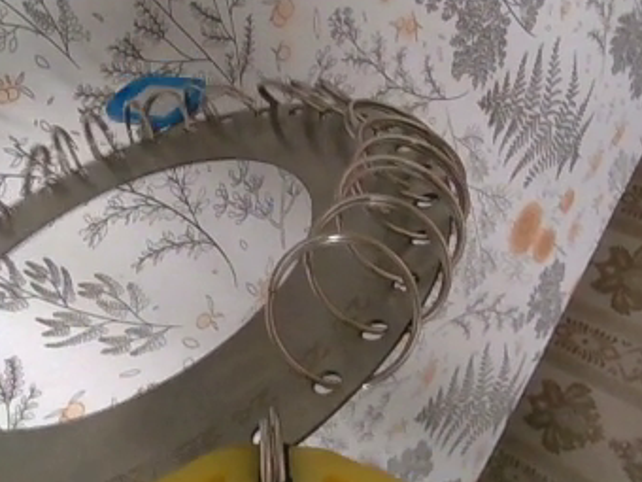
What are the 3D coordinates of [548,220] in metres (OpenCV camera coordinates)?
(0.174, -0.017, 0.584)

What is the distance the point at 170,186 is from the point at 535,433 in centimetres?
50.8

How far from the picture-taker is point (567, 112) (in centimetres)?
54.6

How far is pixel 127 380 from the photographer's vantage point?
13.23 inches

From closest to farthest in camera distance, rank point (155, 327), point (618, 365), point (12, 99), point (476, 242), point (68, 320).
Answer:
1. point (12, 99)
2. point (68, 320)
3. point (155, 327)
4. point (476, 242)
5. point (618, 365)

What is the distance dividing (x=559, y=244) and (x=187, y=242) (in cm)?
37.7

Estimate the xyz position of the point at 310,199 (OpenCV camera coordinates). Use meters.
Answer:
(-0.006, -0.022, 0.381)

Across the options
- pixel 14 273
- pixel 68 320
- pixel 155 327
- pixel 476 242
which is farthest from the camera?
pixel 476 242

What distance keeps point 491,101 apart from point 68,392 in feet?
1.009

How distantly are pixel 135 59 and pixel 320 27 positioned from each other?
0.101 metres

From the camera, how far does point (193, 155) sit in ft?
1.042

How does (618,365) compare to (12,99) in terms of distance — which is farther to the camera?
(618,365)

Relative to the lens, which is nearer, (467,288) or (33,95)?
(33,95)

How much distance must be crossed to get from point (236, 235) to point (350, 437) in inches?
7.87

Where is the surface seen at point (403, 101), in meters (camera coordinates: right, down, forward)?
(0.045, -0.077, 0.408)

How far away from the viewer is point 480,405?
0.613 meters

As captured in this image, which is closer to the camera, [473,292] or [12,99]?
[12,99]

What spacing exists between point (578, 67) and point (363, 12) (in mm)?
236

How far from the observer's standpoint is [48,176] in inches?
10.70

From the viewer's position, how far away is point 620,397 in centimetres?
67.2

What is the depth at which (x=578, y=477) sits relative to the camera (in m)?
0.669

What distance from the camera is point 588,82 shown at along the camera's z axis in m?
0.550

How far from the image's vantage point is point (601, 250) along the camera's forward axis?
2.371ft
